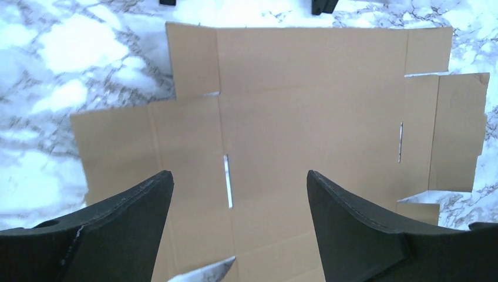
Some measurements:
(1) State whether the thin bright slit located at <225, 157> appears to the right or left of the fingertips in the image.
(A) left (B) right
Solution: (A) left
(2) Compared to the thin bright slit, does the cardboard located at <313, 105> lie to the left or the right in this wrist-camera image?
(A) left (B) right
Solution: (B) right
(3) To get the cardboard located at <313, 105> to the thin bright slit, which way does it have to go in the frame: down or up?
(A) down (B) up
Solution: (A) down
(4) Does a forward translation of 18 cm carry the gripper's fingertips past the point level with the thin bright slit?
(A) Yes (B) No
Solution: (A) Yes
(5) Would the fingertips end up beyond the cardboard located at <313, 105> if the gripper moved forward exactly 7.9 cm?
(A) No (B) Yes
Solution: (A) No
